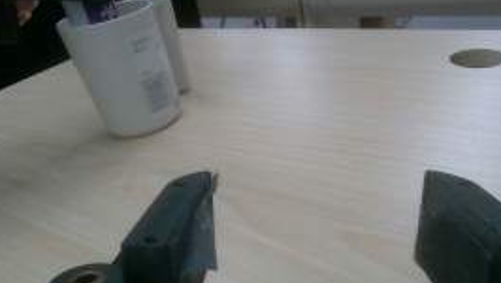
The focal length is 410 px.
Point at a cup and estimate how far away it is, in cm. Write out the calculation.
Location: (129, 76)
Endpoints: (106, 21), (142, 135)
Apparent size = √((142 - 106)² + (135 - 21)²) = 120 px
Real size ≈ 9.4 cm
Distance = focal length · real size / apparent size = 410 · 9.4 / 120 = 32.1 cm
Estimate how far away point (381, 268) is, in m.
0.194
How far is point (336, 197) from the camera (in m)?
0.244
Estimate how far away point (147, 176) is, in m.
0.299
